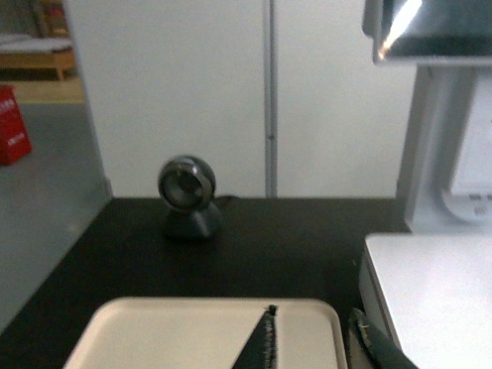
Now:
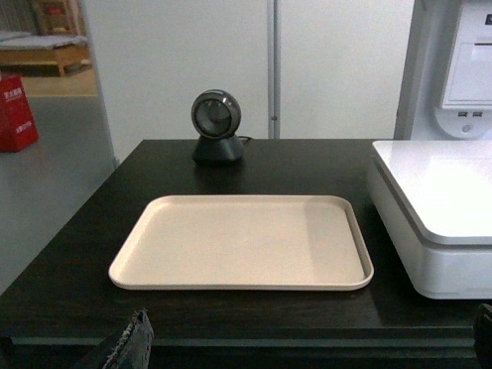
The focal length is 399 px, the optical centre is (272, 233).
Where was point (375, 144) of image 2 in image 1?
[368, 241]
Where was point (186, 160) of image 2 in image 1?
[156, 231]
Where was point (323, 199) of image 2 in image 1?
[307, 305]
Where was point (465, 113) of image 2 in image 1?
[479, 196]
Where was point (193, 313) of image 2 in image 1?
out of view
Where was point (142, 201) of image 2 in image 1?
[94, 301]
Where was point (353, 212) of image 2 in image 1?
[341, 329]
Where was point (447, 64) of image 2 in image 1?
[458, 146]
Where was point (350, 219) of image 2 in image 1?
[337, 341]
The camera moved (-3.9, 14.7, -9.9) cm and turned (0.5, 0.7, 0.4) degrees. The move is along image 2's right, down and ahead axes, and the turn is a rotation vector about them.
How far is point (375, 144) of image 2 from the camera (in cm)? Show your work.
Match in image 1: (368, 241)
Lens distortion: small
Corrected for the turn = (368, 241) rotated by (-0.5, -0.7, -0.4) degrees = (363, 244)
Disparity in y = 244 - 144 = 100 px
Pixels from centre = 244 - 233 = 11 px
Depth = (focal length * move down - pixels from centre * move ahead) / disparity = (399 * 14.7 - 11 * (-9.9)) / 100 = (5865.3 - (-108.9)) / 100 = 5974.2 / 100 = 59.7 cm
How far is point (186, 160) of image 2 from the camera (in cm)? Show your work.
Match in image 1: (156, 231)
Lens distortion: small
Corrected for the turn = (156, 231) rotated by (-0.5, -0.7, -0.4) degrees = (151, 235)
Disparity in y = 235 - 160 = 75 px
Pixels from centre = 235 - 233 = 2 px
Depth = (focal length * move down - pixels from centre * move ahead) / disparity = (399 * 14.7 - 2 * (-9.9)) / 75 = (5865.3 - (-19.8)) / 75 = 5885.1 / 75 = 78.5 cm
